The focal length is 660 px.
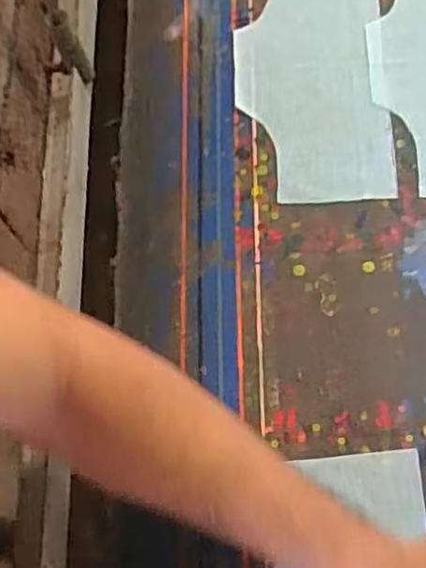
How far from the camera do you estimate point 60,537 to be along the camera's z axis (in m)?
0.451

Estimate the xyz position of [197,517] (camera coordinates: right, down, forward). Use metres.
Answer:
(-0.010, 0.143, 0.392)

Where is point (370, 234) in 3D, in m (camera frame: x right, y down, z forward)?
(0.133, -0.039, 0.568)

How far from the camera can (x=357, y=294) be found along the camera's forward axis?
0.542 metres

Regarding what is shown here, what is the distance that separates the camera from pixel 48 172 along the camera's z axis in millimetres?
637

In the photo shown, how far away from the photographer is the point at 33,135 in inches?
66.96

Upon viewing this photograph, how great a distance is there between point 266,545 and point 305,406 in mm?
141

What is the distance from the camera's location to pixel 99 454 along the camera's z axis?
1.238 ft

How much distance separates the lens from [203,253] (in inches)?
22.89

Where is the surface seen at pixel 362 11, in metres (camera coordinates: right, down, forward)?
(0.145, -0.251, 0.687)

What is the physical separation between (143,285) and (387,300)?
0.202 m

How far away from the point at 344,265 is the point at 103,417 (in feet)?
0.889

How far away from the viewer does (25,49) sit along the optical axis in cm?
176.6

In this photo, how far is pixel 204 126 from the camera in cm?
64.1

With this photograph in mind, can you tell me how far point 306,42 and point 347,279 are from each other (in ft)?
0.814

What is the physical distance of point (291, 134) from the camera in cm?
62.4
